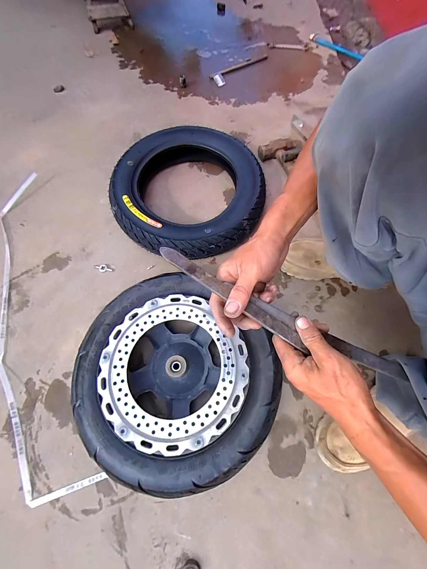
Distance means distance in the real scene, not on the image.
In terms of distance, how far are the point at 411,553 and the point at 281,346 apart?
1.561ft

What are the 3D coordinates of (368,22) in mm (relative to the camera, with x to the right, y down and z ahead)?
(623, -1048, 919)

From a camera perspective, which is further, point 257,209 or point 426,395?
point 257,209

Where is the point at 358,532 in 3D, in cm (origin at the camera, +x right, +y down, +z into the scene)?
(25.7, 43.5, 44.7)

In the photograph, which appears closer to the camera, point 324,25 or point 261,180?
point 261,180

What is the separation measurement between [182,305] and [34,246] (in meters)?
0.45

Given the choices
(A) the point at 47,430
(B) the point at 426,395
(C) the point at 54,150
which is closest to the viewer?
(B) the point at 426,395

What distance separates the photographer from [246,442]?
0.43 metres

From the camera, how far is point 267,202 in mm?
679

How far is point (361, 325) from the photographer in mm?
559

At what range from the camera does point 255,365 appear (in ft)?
1.55

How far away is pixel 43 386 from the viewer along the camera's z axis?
0.54 meters

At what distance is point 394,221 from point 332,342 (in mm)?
175

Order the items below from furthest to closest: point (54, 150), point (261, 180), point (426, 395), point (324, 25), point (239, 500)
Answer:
1. point (324, 25)
2. point (54, 150)
3. point (261, 180)
4. point (239, 500)
5. point (426, 395)

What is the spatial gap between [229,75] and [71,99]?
0.57 metres

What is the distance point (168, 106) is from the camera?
83.0cm

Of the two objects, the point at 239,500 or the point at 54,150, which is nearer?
the point at 239,500

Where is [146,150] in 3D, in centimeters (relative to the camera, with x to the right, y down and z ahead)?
(-17.5, -36.0, 65.9)

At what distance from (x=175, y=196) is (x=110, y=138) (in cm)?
32.3

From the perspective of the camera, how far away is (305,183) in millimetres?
321

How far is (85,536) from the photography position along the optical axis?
0.46 meters

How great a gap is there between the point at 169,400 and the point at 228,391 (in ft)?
0.43

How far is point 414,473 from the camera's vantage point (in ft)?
0.78
